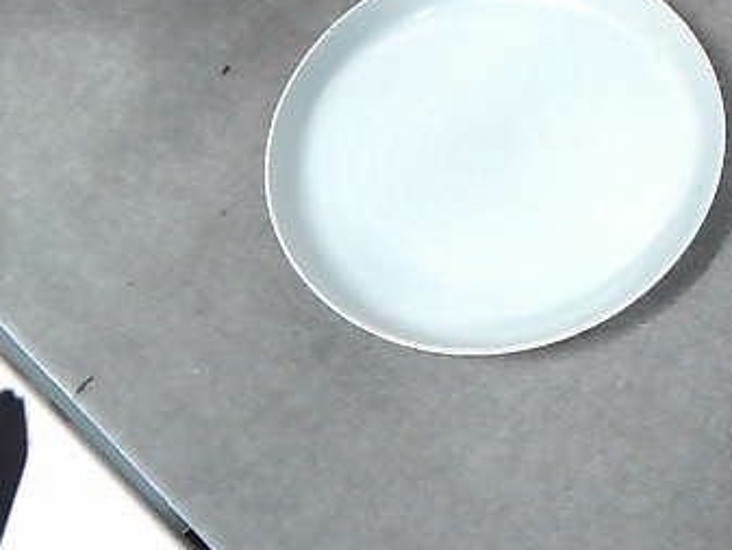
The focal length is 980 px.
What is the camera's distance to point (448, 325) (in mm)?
377

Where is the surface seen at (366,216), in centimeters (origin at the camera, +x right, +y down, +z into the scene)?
(0.0, -2.4, 40.6)

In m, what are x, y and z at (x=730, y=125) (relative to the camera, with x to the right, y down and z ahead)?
(0.144, -0.059, 0.382)

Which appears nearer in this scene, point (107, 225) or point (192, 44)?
point (107, 225)

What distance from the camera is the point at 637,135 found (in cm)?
38.7

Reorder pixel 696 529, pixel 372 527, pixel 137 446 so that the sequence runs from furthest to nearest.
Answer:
pixel 137 446, pixel 372 527, pixel 696 529

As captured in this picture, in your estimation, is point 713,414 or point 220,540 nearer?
point 713,414

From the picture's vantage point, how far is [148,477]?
0.393 m

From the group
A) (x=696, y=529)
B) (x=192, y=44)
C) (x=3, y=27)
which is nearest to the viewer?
(x=696, y=529)

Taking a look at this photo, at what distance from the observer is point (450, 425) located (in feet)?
1.209

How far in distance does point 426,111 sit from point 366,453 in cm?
14.6

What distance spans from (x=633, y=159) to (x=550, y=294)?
0.065 m

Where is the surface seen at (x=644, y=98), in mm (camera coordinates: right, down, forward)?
(113, -71, 391)

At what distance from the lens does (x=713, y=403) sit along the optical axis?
346 millimetres

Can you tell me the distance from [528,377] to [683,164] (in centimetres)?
10.2

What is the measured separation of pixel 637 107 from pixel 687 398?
0.390ft

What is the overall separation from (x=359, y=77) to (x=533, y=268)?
0.400ft

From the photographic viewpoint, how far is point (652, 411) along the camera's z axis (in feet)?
1.149

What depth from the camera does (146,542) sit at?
386 mm

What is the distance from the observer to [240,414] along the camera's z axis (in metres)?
0.394

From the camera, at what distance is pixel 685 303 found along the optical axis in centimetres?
36.1

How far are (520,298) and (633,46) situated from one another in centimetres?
12.0

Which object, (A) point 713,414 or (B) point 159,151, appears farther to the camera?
(B) point 159,151
